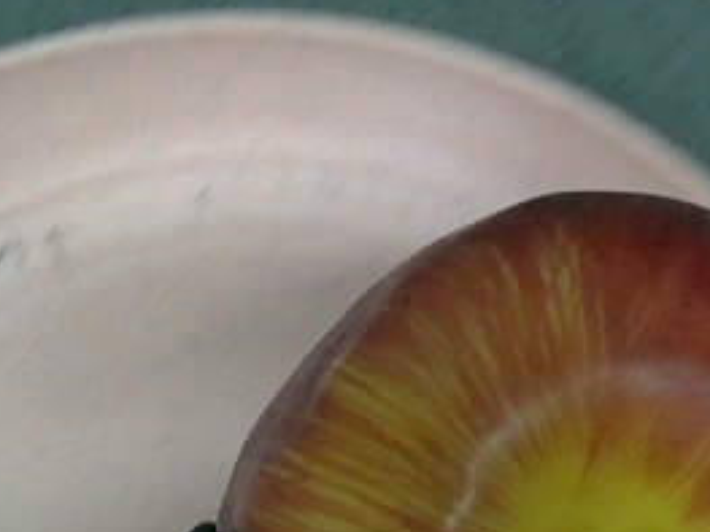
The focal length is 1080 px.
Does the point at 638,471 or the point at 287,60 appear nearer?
the point at 638,471

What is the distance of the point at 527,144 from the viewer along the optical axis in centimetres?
19.0

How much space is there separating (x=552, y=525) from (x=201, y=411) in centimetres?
11.5

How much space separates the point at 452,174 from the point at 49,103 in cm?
7.1

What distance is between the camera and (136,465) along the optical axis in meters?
0.189

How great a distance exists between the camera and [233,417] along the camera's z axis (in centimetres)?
19.2

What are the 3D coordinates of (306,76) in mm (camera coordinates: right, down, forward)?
(-8, -33, 197)

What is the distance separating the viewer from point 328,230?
0.652 feet

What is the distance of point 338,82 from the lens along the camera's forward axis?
19.7 cm

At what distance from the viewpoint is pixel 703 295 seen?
0.297ft

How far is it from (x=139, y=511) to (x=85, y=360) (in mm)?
28

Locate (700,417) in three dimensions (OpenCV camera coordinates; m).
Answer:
(0.028, 0.012, 0.086)

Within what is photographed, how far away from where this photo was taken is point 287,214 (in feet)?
0.654

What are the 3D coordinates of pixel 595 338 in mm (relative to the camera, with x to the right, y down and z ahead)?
(20, 6, 89)

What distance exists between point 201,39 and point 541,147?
62 mm

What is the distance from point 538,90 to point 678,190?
30 millimetres

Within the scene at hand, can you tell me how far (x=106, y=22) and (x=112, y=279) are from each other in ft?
0.203

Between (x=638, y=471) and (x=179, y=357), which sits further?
(x=179, y=357)

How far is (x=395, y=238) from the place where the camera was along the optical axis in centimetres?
19.8

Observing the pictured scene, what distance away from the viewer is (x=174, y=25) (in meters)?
0.197
